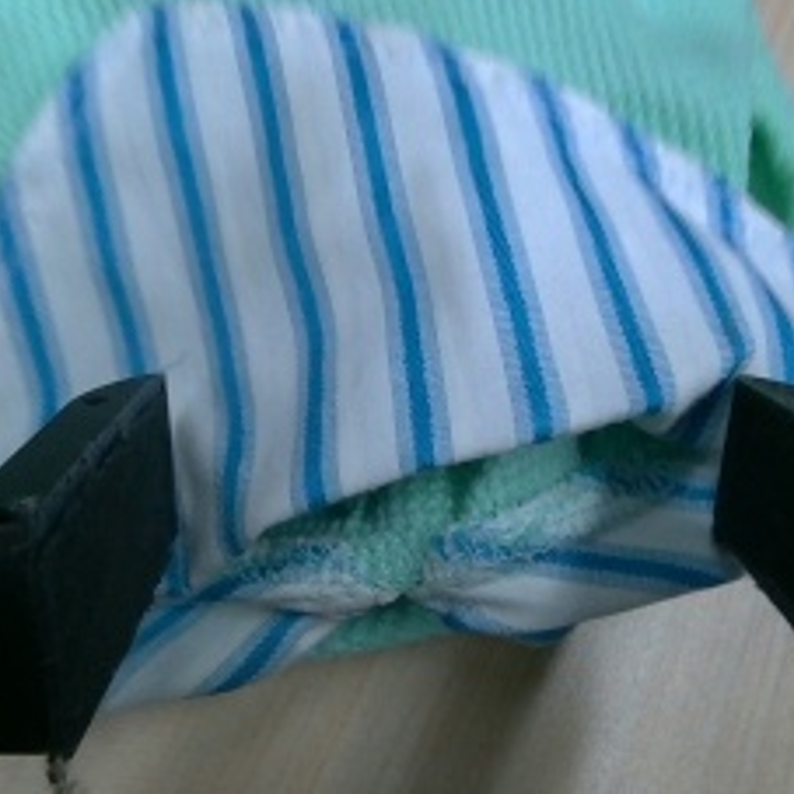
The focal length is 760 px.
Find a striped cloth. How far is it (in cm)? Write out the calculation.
Position in the image: (327, 222)
Edge pixels: (229, 686), (578, 96)
Apparent span = √((578 - 229)² + (686 - 96)²) = 685 px
Real span ≈ 8.9 cm
Depth = focal length × real span / apparent span = 760 × 8.9 / 685 = 9.9 cm
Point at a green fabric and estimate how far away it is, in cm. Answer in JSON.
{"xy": [631, 26], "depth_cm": 10.7}
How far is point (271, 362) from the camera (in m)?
0.093
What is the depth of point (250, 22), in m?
0.099
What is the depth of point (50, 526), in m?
0.061
